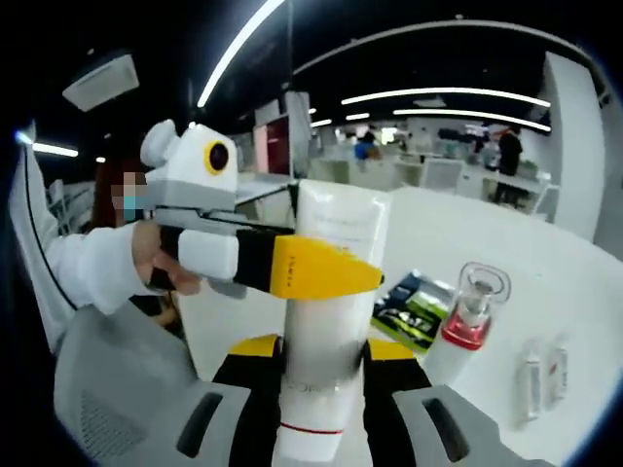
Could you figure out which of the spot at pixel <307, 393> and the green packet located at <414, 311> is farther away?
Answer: The green packet located at <414, 311>.
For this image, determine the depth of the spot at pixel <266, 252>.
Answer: 3 inches.
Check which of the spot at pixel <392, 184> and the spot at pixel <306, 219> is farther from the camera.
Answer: The spot at pixel <392, 184>.
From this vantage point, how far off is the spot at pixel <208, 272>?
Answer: 3 inches.
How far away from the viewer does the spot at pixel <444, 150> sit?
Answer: 129 inches.
